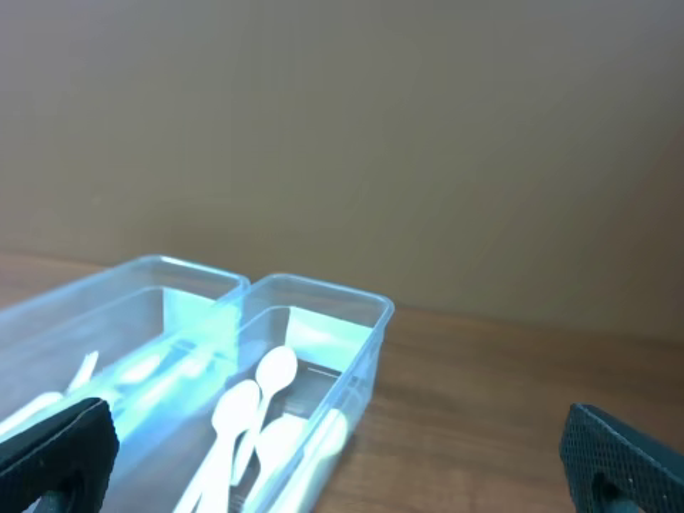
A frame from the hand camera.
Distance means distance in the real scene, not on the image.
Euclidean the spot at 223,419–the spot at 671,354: 545 millimeters
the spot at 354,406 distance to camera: 395 millimeters
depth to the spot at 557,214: 559 millimeters
